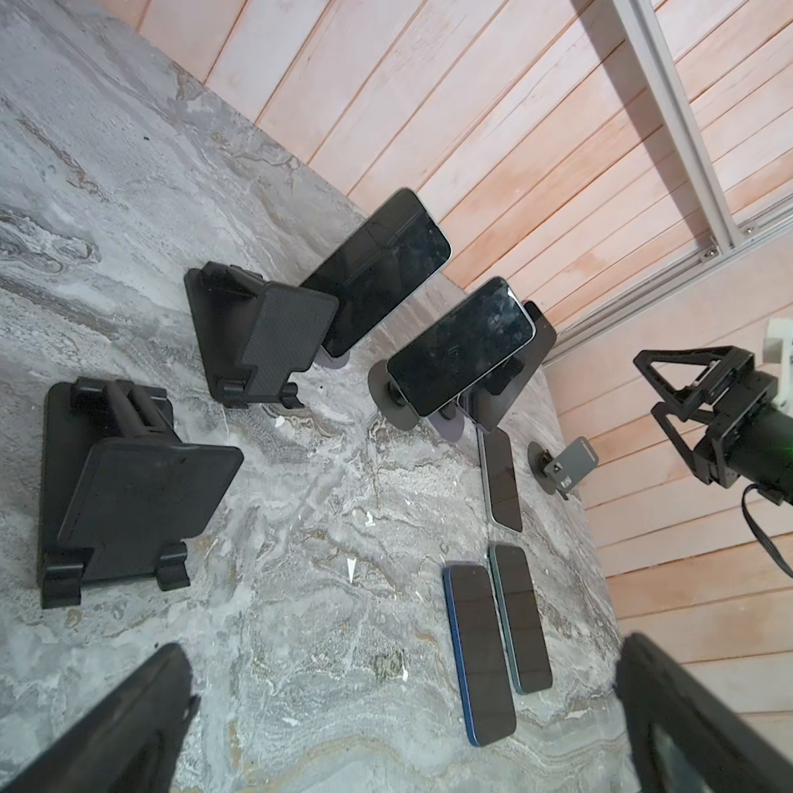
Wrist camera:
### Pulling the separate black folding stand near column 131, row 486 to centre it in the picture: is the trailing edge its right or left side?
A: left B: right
A

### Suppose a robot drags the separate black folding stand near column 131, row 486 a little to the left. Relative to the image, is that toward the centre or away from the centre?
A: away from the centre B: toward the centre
A

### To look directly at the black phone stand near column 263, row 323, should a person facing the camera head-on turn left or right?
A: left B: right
B

